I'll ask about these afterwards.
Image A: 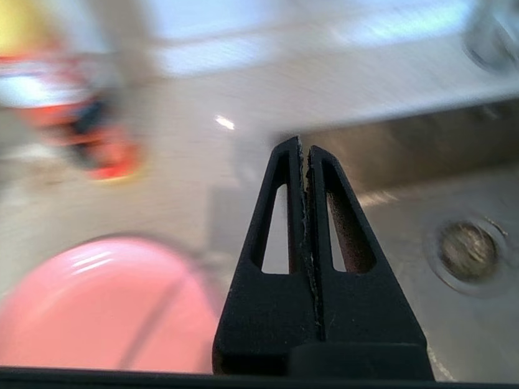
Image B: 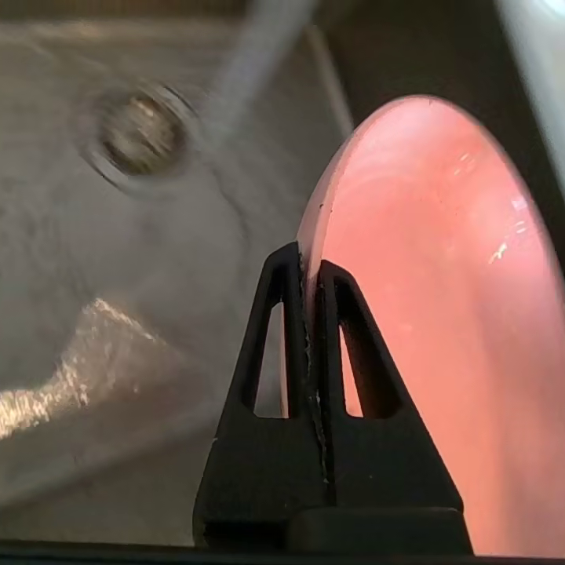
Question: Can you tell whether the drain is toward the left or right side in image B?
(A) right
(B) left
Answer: (B) left

